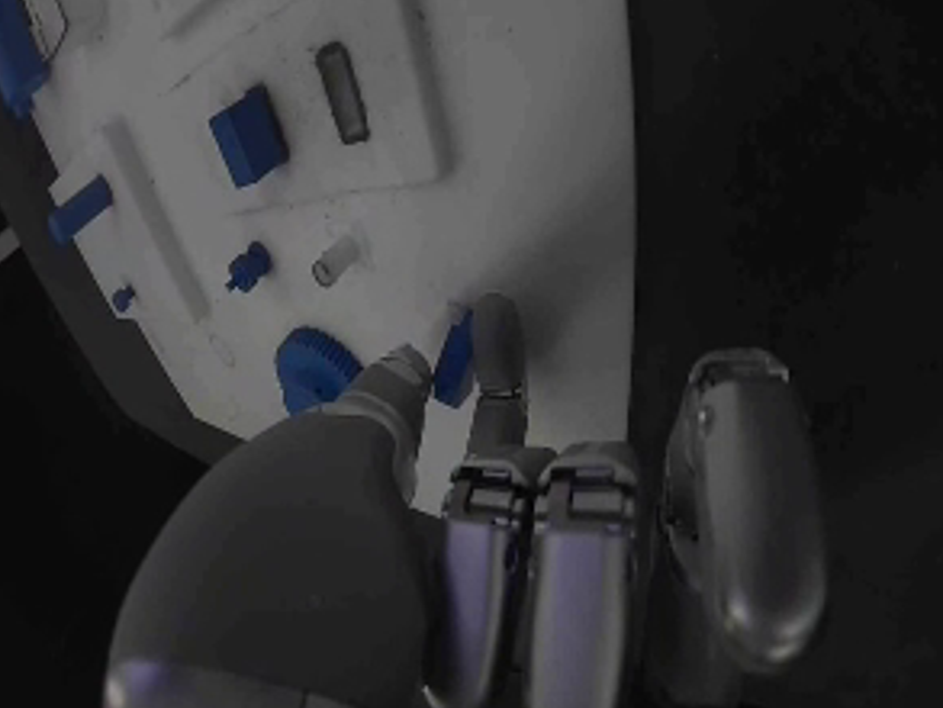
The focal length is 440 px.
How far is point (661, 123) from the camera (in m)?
0.086
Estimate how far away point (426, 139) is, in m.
0.107
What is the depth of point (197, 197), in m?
0.188
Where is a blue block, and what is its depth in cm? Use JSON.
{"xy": [249, 136], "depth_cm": 12.1}
